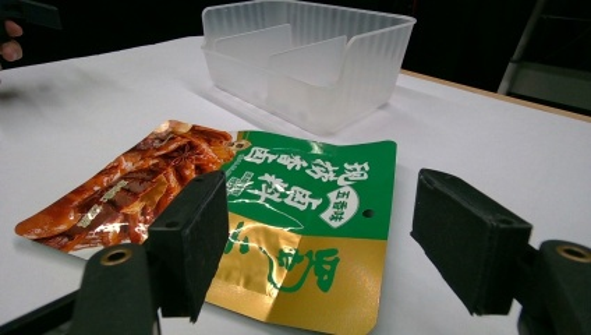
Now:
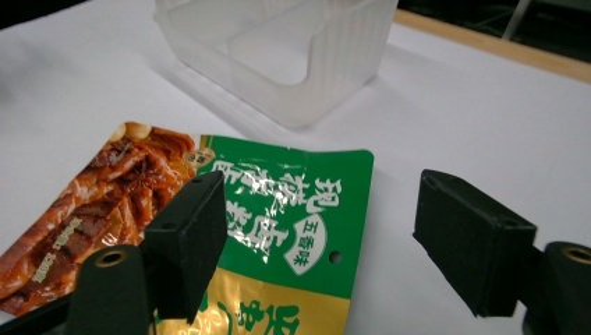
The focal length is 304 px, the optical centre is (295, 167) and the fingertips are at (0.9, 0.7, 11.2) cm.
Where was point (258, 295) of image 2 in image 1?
[296, 244]
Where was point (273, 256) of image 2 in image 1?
[309, 216]
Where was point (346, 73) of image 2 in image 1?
[367, 92]
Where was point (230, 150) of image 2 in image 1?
[265, 141]
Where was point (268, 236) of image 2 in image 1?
[303, 202]
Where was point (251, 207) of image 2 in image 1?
[287, 179]
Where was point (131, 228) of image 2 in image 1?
[176, 188]
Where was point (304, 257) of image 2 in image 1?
[339, 215]
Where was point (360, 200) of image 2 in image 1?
[387, 174]
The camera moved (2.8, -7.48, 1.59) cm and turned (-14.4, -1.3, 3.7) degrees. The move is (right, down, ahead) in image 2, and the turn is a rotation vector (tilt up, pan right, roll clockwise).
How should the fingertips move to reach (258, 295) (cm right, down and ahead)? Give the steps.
Same point in image 1: (296, 244)
Lens distortion: small
With the camera's turn undone = (296, 244) rotated by (14.4, 1.3, -3.7) degrees = (305, 166)
Shift in y = 166 - 295 = -129 px
Pixels from centre = 166 - 167 = -1 px
Depth = (focal length * move down - pixels from centre * move ahead) / shift = (304 * (-7.48) - (-1) * 1.59) / (-129) = (-2273.92 - (-1.59)) / (-129) = -2272.33 / (-129) = 17.6 cm
Right of the camera = (x - centre x) * depth / focal length = (258 - 295) * 17.6 / 304 = -2.1 cm
Down from the camera = (y - centre y) * depth / focal length = (295 - 167) * 17.6 / 304 = 7.4 cm
Offset = (right, down, depth) - fingertips = (-2.1, 7.4, 17.6) - (0.9, 0.7, 11.2) = (-3.0, 6.7, 6.4) cm
Would the fingertips close on that exact spot? no
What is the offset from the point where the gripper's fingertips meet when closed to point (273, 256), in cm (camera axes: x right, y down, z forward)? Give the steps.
Same point in image 1: (309, 216)
Lens distortion: small
With the camera's turn undone = (309, 216) rotated by (14.4, 1.3, -3.7) degrees = (316, 138)
Shift in y = 138 - 256 = -118 px
Pixels from centre = 138 - 167 = -29 px
Depth = (focal length * move down - pixels from centre * move ahead) / shift = (304 * (-7.48) - (-29) * 1.59) / (-118) = (-2273.92 - (-46.11)) / (-118) = -2227.81 / (-118) = 18.9 cm
Right of the camera = (x - centre x) * depth / focal length = (273 - 295) * 18.9 / 304 = -1.4 cm
Down from the camera = (y - centre y) * depth / focal length = (256 - 167) * 18.9 / 304 = 5.5 cm
Offset = (right, down, depth) - fingertips = (-1.4, 5.5, 18.9) - (0.9, 0.7, 11.2) = (-2.3, 4.8, 7.7) cm
Would the fingertips close on that exact spot? no
